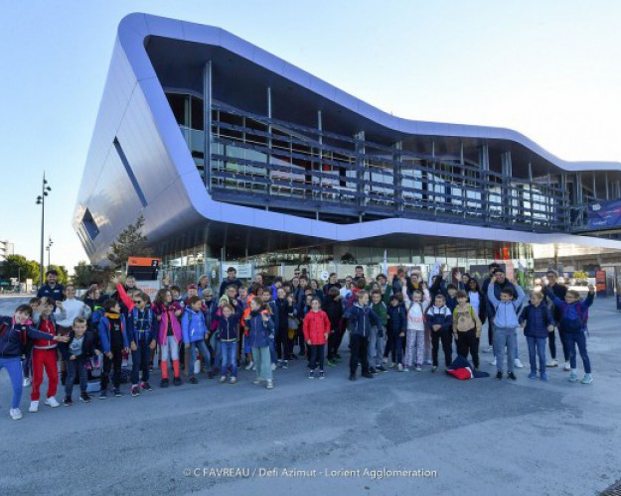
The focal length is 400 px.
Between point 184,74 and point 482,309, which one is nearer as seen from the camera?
point 482,309

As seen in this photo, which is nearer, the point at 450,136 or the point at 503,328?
the point at 503,328

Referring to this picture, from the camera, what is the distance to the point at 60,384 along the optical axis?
7.25m

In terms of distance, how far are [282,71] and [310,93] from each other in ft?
7.33

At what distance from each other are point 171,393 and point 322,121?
68.4 ft

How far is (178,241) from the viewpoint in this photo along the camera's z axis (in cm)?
2281

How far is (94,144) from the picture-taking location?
27422 mm

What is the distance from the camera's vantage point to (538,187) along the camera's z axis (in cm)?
3653

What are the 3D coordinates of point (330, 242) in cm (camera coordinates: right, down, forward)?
(107, -30, 2145)

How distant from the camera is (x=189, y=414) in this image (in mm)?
5371

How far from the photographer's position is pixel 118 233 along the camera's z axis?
2977 cm

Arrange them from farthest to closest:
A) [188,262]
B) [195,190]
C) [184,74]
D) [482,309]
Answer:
1. [188,262]
2. [184,74]
3. [195,190]
4. [482,309]

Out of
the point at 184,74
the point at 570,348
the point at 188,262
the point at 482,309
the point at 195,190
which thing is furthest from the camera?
the point at 188,262

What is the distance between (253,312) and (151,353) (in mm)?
1994

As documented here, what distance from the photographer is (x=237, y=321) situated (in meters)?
7.59

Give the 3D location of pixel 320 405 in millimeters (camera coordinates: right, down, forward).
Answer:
(141, 2238, 5637)

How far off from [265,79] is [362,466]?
1945 cm

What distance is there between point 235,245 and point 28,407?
17802 mm

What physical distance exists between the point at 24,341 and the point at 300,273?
6106 millimetres

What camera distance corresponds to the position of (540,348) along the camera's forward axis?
697cm

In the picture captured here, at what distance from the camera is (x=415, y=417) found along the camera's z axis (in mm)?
5086

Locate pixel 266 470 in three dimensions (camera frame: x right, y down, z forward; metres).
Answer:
(-0.41, 2.11, 3.75)

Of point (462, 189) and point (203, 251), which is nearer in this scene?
point (203, 251)
